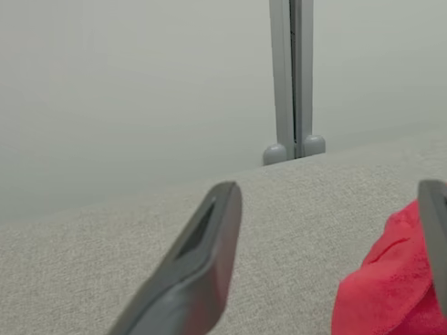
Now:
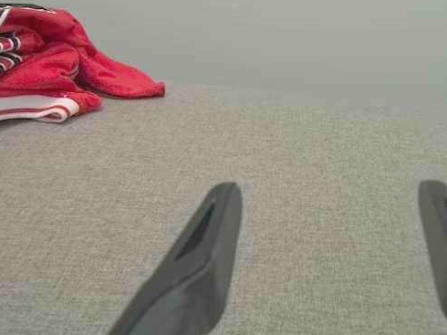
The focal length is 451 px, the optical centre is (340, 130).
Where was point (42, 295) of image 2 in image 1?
out of view
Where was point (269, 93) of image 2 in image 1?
[4, 243]
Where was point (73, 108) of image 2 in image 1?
out of view
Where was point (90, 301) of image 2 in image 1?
out of view
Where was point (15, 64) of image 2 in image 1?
out of view
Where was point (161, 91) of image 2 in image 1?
out of view
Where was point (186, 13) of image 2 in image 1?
out of view
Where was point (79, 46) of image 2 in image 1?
out of view
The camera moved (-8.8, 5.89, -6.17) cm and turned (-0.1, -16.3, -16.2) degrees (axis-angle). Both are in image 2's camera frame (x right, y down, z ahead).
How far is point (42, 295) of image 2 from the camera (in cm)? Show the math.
In image 1: out of view, so can't triangulate
Depth ≈ 20.2 cm
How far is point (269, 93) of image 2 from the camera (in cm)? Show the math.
In image 1: (4, 243)
Lens distortion: too large to triangulate
Depth ≈ 43.3 cm
